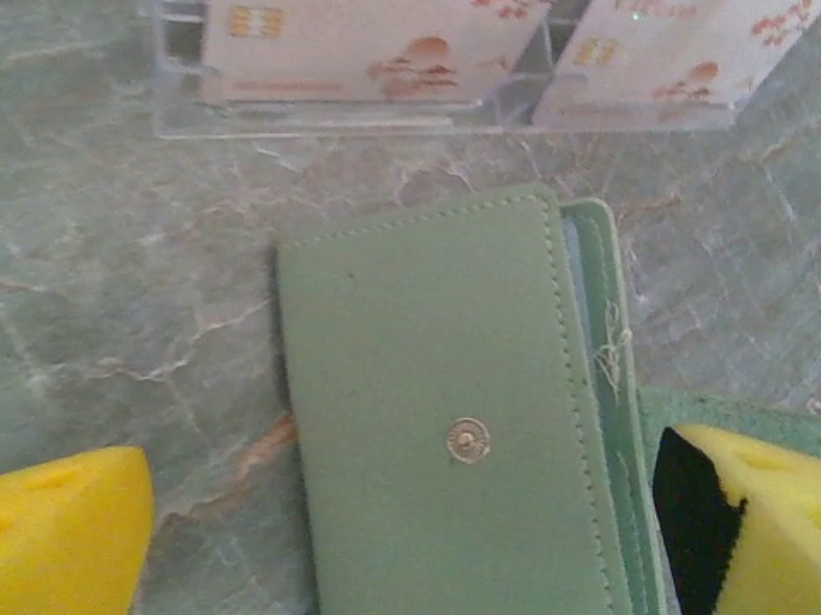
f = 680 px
| side offset from the jaws to the pale card @ [329, 12] | left: 0.7 inches |
| the pale card @ [329, 12] height off gripper centerline, wrist view | up: 1.8 inches |
| L/R of the soft sage-green leather-like card holder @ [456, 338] w.r.t. gripper | right |
| the pale card @ [329, 12] forward offset from the jaw tips along the approach axis | 3.6 inches |
| the soft sage-green leather-like card holder depth estimate | 5.8 inches |
